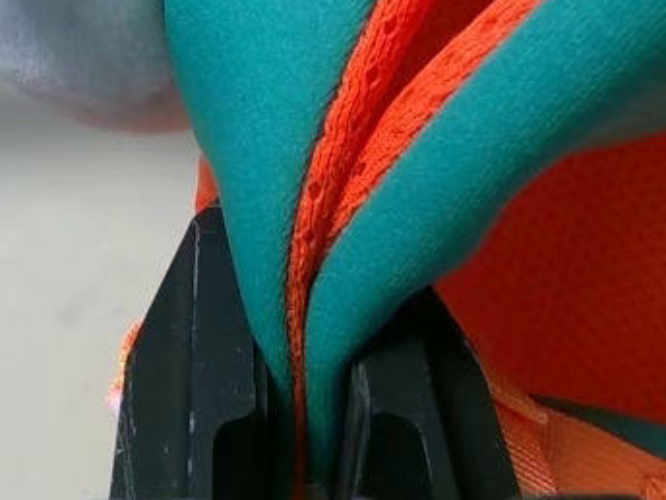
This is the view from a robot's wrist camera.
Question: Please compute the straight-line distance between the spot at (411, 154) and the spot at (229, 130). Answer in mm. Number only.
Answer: 24

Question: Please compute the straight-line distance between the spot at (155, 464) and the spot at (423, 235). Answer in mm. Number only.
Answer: 35

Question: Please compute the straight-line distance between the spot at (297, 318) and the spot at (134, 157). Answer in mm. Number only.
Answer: 309

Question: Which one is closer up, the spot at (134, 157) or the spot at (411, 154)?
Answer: spot at (411, 154)

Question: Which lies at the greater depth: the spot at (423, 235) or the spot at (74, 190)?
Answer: spot at (74, 190)

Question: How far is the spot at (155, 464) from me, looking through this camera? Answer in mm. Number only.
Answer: 77

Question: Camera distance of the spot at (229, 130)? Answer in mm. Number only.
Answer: 88

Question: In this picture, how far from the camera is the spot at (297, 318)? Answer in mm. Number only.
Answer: 89

